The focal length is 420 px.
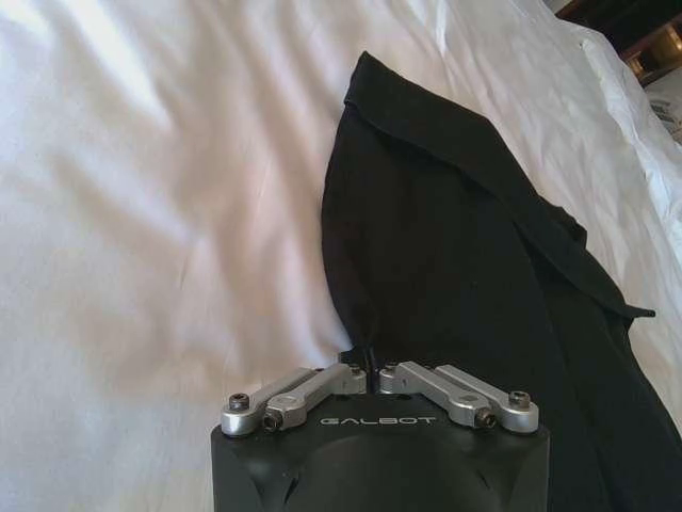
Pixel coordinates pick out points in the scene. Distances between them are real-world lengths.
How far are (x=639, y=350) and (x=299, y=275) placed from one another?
0.542 m

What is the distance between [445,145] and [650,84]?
2.634 meters

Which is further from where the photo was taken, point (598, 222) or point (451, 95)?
point (598, 222)

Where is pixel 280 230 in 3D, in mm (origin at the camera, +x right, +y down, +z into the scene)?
(-33, -15, 221)

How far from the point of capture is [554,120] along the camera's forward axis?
0.675 m

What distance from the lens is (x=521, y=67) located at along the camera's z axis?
2.232 feet

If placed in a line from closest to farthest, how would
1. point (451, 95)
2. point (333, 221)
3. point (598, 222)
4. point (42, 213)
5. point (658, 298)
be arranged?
point (42, 213), point (333, 221), point (451, 95), point (598, 222), point (658, 298)

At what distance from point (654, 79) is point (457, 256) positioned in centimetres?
261.5

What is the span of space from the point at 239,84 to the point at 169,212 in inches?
4.20

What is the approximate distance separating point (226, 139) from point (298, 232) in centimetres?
6.2

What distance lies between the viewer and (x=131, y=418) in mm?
140

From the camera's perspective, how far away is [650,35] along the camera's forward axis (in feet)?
7.291

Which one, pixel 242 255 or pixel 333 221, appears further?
pixel 333 221

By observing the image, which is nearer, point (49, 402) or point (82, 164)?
point (49, 402)

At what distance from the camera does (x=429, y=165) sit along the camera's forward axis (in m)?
0.333

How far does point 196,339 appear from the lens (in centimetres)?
16.5

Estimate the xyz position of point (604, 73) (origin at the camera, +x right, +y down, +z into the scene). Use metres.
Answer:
(0.804, -0.576, 1.285)

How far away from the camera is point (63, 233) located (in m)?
0.150

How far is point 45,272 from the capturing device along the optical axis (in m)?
0.141

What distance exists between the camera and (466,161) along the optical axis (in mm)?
343

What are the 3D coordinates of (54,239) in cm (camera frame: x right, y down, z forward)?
(-10.2, -0.7, 14.7)

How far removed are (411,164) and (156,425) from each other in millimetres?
256

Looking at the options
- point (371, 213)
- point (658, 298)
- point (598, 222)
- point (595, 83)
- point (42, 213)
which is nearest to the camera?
point (42, 213)
